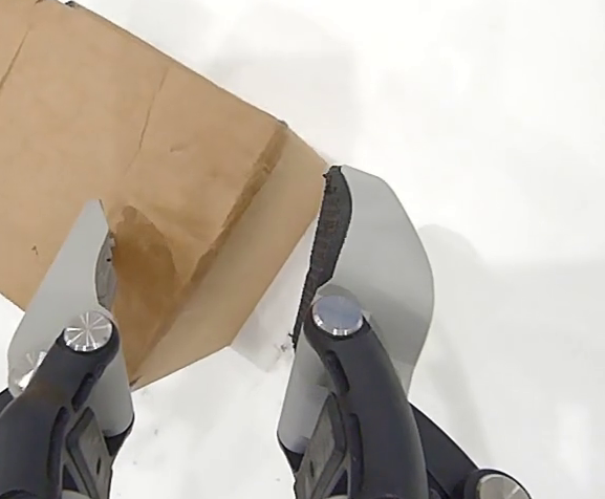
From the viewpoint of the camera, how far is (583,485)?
0.549ft

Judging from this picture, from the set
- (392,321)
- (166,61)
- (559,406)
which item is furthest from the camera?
(559,406)

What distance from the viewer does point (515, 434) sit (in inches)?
6.81

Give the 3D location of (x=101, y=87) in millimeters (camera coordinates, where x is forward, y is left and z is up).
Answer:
(118, 52, 40)

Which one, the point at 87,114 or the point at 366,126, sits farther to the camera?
the point at 366,126

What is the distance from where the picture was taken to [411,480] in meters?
0.066

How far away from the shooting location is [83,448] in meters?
0.075

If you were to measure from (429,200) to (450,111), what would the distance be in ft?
0.106

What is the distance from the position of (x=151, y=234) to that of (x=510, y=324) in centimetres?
12.0

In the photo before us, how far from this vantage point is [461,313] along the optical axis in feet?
0.586

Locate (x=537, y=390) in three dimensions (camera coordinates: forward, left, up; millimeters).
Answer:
(172, -71, -45)

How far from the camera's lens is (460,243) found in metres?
0.179

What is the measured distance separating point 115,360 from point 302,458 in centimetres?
3.8

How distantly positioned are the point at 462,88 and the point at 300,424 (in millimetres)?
135

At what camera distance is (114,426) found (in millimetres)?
87

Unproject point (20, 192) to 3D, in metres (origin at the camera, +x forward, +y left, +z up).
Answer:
(0.125, 0.077, 0.014)

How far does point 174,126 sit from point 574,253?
131mm

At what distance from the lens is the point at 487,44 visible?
178 millimetres

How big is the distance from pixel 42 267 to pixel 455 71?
0.491ft

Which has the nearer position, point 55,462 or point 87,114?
point 55,462

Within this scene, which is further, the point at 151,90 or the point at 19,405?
the point at 151,90

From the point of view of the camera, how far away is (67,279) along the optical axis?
9.4 cm

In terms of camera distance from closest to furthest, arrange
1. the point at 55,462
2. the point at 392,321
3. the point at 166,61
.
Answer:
the point at 55,462 < the point at 392,321 < the point at 166,61
